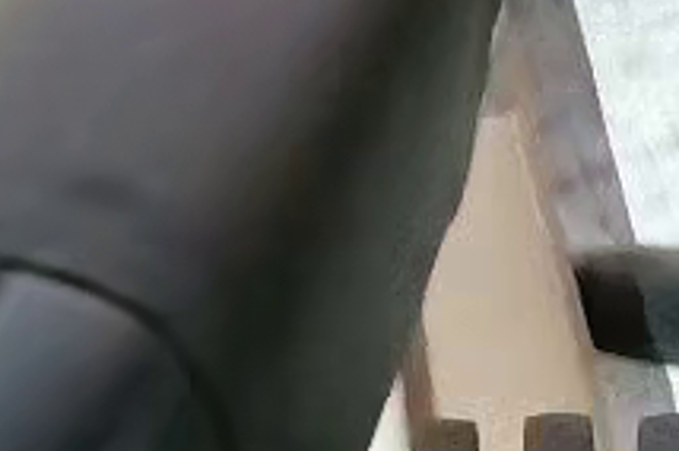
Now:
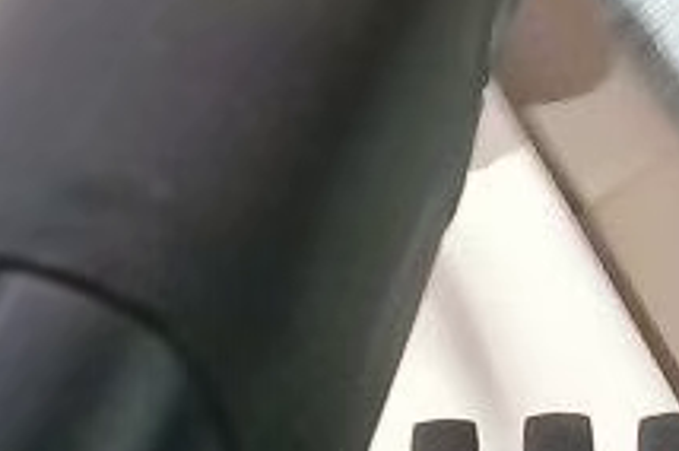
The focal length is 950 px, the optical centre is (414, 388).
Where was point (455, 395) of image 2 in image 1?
hidden
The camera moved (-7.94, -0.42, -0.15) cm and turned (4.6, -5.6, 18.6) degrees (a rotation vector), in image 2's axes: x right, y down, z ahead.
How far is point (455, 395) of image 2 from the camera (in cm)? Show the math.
In image 1: hidden, so can't triangulate
Estimated depth ≈ 32.6 cm
